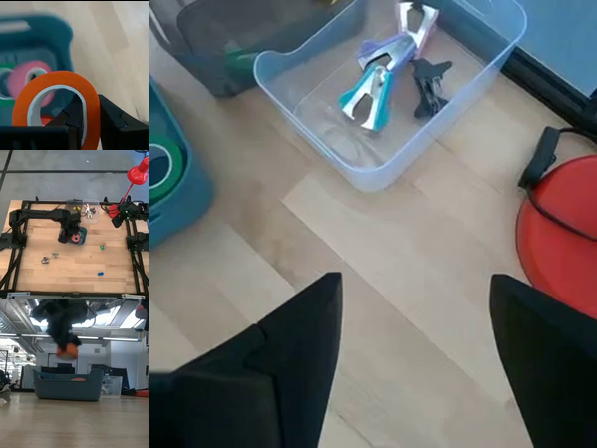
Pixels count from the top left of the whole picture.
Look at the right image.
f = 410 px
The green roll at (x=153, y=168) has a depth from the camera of 37.8 cm.
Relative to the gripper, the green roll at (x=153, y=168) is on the left.
